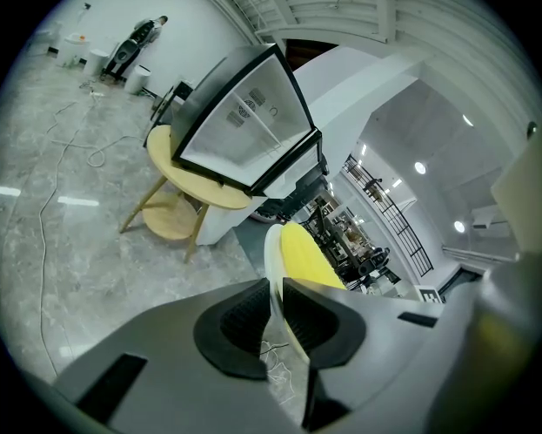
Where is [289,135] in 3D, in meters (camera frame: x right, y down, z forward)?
(0.090, -0.408, 0.591)

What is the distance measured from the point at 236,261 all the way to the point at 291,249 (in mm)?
1073

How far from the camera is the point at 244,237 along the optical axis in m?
1.200

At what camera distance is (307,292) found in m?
0.081

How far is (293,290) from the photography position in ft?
0.302

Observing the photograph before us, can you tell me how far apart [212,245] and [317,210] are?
63.06 inches

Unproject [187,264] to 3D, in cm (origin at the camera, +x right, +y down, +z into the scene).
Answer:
(-65.0, 37.0, 89.7)

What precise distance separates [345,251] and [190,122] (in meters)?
2.402

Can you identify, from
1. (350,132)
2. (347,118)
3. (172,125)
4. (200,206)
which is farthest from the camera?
(200,206)

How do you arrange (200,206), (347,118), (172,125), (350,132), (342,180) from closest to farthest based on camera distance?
(172,125) → (347,118) → (350,132) → (200,206) → (342,180)

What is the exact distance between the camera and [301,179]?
1.359 m

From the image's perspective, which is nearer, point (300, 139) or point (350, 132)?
point (300, 139)

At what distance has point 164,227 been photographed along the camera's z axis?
2.134ft

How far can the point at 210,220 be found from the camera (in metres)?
1.020

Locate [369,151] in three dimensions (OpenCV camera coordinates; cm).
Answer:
(453.9, -304.8, 484.1)

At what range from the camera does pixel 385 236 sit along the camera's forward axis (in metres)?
4.548

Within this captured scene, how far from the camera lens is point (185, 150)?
0.357 meters

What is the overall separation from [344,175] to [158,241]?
660.7cm

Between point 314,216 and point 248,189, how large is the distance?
162.2 centimetres

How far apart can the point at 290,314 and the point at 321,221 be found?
1984 mm

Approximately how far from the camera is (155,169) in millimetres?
1092

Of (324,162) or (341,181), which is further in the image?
(341,181)

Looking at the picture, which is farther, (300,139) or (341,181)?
(341,181)
